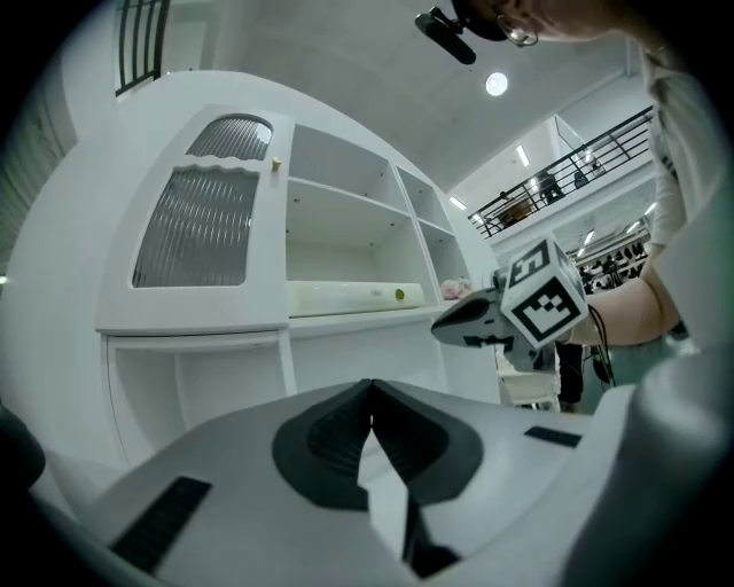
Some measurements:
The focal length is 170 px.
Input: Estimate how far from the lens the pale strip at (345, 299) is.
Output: 30.1 cm
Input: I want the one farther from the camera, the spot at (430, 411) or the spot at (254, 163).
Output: The spot at (254, 163)
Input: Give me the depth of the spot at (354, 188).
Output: 69.9 cm
